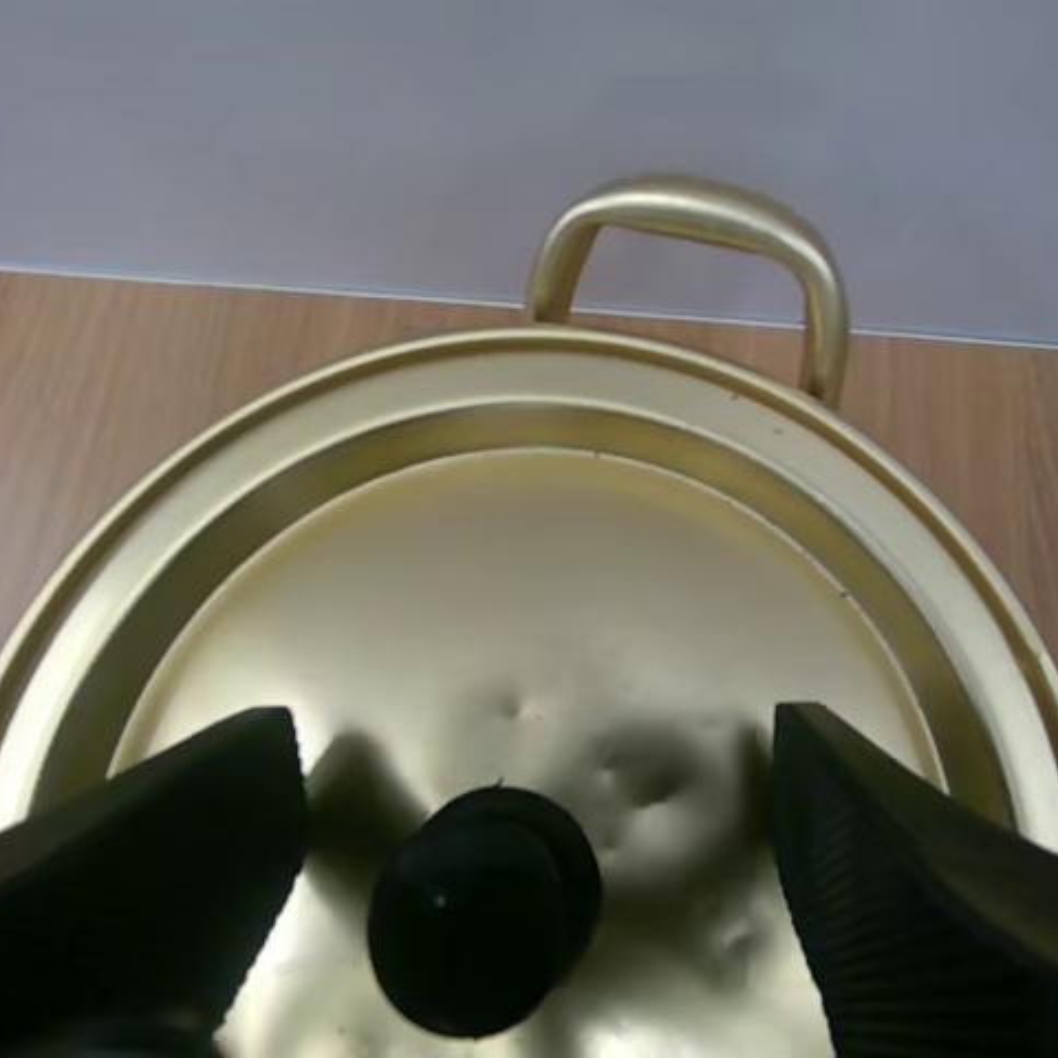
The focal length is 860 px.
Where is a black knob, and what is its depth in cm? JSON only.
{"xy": [486, 909], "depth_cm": 9.8}
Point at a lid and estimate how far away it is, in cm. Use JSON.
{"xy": [574, 574], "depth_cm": 13.5}
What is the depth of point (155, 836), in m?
0.087
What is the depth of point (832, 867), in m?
0.093
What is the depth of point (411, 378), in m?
0.136
